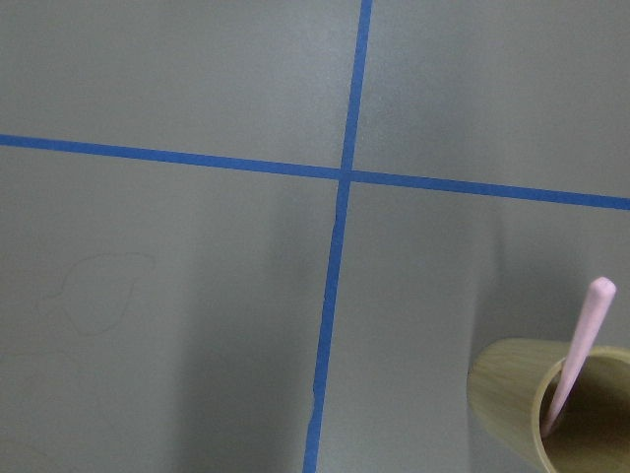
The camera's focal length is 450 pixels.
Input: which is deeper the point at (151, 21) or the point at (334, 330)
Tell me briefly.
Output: The farther one is the point at (151, 21).
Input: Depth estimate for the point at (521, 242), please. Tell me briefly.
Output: The depth is 14.9 inches.
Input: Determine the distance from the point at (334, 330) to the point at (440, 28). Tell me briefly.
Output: My estimate is 11.4 inches.
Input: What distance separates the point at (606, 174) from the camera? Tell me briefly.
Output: Around 15.1 inches.
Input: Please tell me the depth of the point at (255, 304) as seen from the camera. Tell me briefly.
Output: I'd say 15.0 inches.
